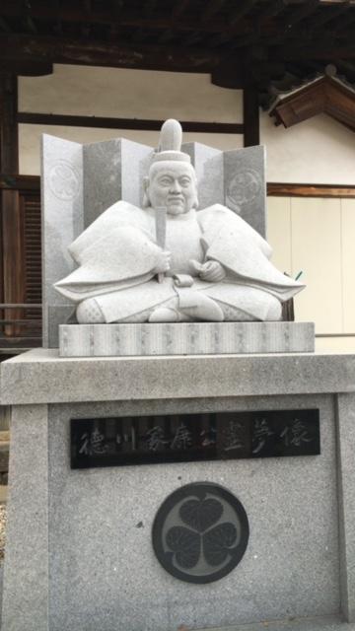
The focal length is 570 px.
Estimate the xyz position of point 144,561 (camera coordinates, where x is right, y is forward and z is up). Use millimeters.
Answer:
(-148, 2572, -1103)

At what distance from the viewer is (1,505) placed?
4.84 m

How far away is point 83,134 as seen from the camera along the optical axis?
20.8 ft

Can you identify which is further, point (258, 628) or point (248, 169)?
point (248, 169)

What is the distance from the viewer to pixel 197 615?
260 centimetres

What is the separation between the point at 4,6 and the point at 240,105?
2740 mm

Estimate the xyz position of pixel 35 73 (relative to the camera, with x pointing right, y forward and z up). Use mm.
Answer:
(-1553, 6254, 2639)

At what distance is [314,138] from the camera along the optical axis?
6859mm

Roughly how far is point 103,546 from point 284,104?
530cm

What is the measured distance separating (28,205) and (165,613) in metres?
4.81

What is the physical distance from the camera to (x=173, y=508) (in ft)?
8.55

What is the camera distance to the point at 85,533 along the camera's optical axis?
2.53 m

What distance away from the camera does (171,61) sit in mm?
6359

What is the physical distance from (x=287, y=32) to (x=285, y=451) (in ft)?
15.8

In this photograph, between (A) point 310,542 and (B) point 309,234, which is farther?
(B) point 309,234

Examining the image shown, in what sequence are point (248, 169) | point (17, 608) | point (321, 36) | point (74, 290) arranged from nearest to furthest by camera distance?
point (17, 608) < point (74, 290) < point (248, 169) < point (321, 36)

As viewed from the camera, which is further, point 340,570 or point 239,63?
point 239,63

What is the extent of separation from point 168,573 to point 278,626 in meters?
0.56

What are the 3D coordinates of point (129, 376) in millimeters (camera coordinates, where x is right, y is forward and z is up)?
(-210, 2518, -266)

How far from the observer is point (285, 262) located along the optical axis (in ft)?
22.2

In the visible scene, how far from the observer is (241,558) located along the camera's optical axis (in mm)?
2648

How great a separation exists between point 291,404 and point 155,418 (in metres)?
0.66

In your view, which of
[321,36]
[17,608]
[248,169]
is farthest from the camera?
[321,36]
